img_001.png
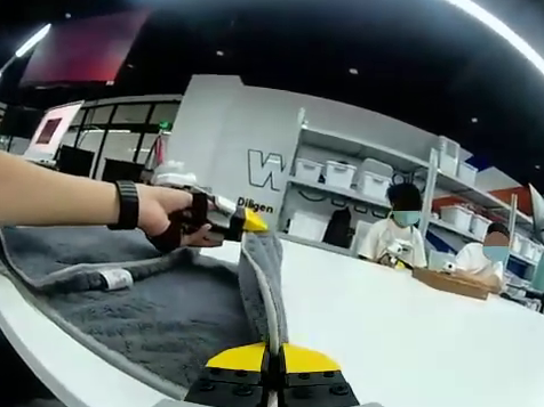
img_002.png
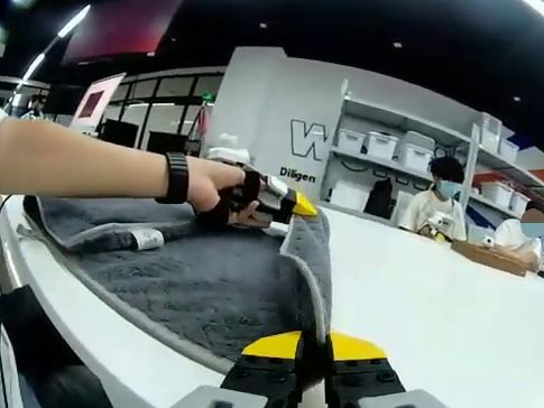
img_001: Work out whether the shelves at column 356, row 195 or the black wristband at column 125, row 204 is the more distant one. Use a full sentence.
Seen from the camera, of the shelves at column 356, row 195 and the black wristband at column 125, row 204 the further one is the shelves.
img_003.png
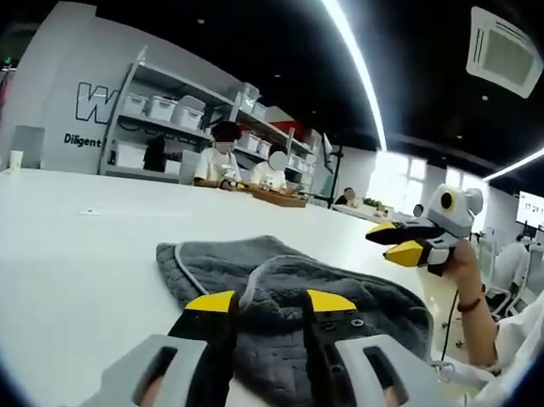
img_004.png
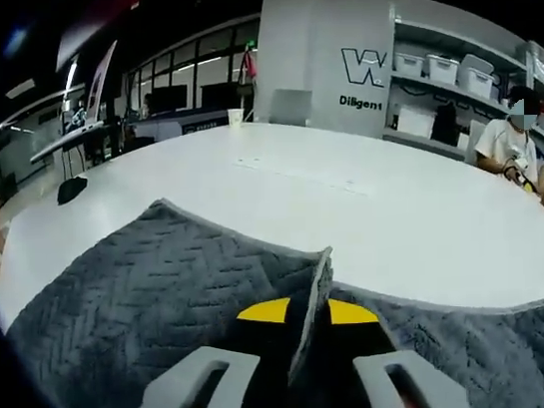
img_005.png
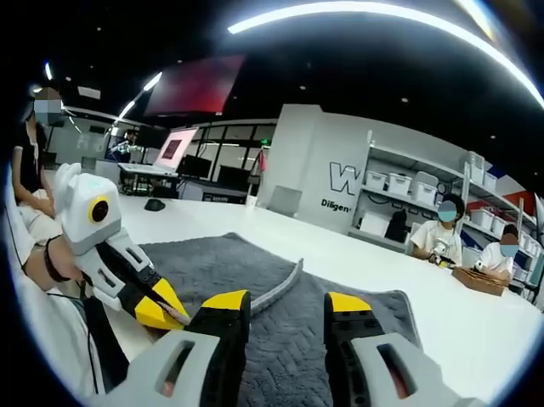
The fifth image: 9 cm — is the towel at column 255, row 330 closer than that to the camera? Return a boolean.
False
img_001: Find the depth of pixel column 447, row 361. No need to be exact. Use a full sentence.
Looking through the camera, pixel column 447, row 361 is about 18 cm away.
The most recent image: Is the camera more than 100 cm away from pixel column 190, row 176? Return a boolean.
True
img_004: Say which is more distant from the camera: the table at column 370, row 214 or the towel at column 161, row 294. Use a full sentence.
Of the pair the table at column 370, row 214 and the towel at column 161, row 294, the one farther out is the table.
